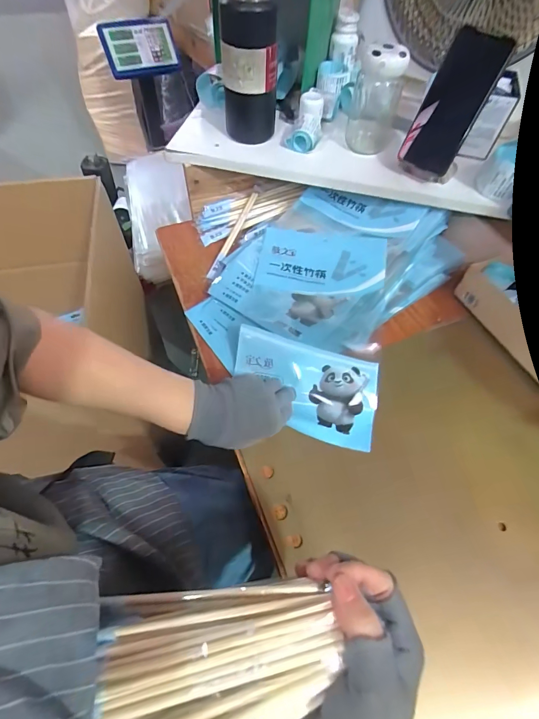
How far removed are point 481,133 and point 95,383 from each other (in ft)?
2.151

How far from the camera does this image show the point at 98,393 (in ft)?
1.110

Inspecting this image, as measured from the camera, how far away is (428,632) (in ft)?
1.662

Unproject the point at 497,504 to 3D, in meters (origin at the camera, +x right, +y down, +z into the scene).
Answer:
(0.362, 0.231, 0.561)

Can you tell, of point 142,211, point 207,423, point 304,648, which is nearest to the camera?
point 304,648

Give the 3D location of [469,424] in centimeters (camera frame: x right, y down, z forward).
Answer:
(33.2, 10.8, 58.9)

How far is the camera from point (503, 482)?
568 millimetres

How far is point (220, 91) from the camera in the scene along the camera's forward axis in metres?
0.618

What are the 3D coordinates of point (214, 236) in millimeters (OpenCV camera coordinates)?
(-99, -221, 635)

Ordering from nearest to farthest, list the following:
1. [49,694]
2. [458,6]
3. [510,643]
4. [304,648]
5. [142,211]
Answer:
[49,694], [304,648], [510,643], [458,6], [142,211]

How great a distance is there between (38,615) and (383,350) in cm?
52.3

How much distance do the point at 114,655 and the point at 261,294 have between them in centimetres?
42.9

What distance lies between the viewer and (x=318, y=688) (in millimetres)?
209

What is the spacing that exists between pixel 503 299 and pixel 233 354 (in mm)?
417

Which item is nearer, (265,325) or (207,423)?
(207,423)

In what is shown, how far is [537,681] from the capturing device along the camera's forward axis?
43.3 centimetres

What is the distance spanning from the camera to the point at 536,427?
1.823 ft

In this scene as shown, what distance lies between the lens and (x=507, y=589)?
0.507 meters

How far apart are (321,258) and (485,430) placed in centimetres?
38.8

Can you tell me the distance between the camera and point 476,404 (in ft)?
1.893

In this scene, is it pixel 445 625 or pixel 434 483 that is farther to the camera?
pixel 434 483

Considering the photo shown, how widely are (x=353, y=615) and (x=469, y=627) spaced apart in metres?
0.424

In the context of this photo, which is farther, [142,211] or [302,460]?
[142,211]
